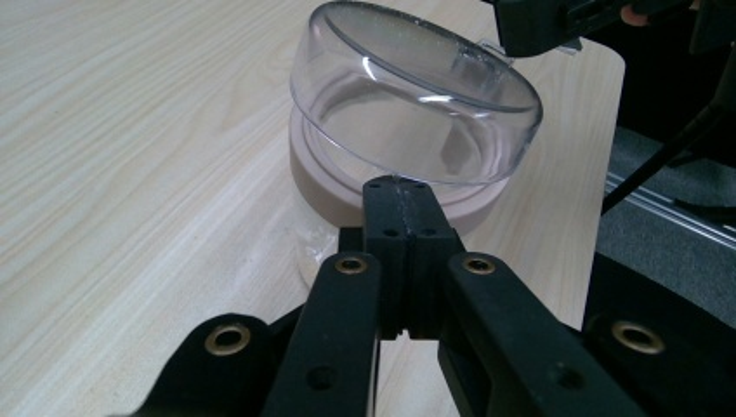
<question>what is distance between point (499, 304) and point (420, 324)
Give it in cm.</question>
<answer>2.5 cm</answer>
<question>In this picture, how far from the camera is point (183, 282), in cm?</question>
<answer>18.8 cm</answer>
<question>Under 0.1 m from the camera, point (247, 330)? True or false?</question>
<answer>True</answer>
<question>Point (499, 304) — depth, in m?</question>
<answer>0.063 m</answer>
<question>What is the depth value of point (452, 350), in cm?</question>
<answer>7.8 cm</answer>
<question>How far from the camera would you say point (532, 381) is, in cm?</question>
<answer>4.8 cm</answer>
